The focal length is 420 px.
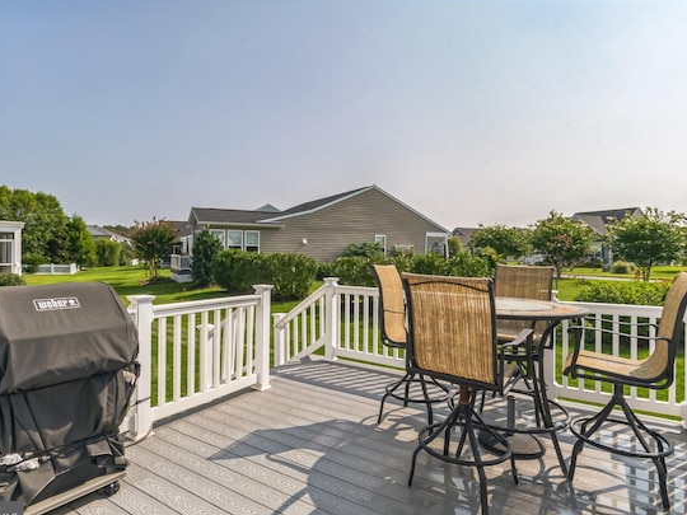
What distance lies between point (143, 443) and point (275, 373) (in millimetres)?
1913

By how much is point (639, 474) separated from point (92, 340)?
10.3ft

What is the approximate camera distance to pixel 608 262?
3297cm

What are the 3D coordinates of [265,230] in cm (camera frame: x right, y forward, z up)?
(-347, 1873, 117)

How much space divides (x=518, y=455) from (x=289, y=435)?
5.05ft

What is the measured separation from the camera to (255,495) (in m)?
2.27

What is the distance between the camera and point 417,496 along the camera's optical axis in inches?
88.8

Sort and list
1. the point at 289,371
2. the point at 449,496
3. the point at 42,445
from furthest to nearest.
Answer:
1. the point at 289,371
2. the point at 449,496
3. the point at 42,445

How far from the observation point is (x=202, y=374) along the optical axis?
3574 millimetres

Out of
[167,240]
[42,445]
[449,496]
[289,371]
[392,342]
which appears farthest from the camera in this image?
[167,240]

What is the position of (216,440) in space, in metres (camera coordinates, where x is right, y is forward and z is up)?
(-0.89, 2.96, -1.29)

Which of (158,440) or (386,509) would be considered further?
(158,440)

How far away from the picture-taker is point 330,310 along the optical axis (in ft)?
16.7

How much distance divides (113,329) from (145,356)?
0.76 meters

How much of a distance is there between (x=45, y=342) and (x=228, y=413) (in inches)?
73.0

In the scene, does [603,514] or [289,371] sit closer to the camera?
[603,514]

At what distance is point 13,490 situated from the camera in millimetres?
1819

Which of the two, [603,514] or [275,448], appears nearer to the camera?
[603,514]

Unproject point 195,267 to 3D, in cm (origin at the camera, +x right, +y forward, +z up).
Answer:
(-568, 1617, -40)

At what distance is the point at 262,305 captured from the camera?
3.97 meters

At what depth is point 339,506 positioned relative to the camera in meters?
2.16

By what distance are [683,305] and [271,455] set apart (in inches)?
100

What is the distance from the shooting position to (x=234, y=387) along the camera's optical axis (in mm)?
3869
